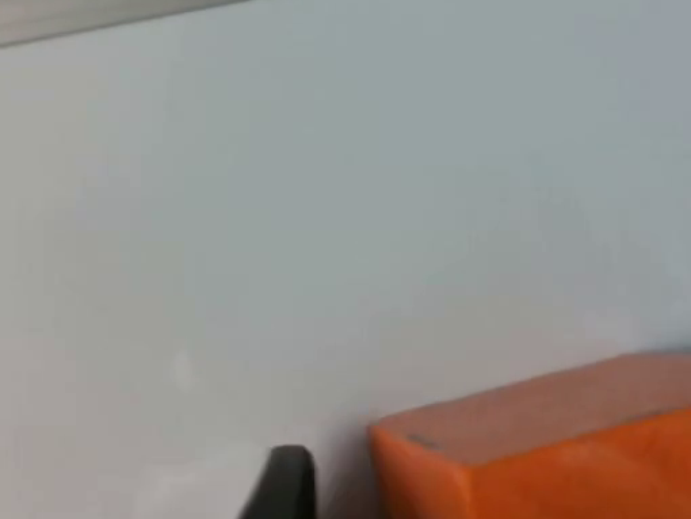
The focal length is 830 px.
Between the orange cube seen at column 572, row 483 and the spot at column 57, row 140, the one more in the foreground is the orange cube seen at column 572, row 483.
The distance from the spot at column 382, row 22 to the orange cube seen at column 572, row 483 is 9 centimeters.
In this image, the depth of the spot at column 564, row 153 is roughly 16 centimeters.
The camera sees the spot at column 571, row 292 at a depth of 15 centimeters.
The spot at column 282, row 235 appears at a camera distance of 15 centimeters.
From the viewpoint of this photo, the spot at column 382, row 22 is 15 centimeters away.
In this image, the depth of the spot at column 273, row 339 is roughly 14 centimeters.
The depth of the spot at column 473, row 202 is 15 centimeters.
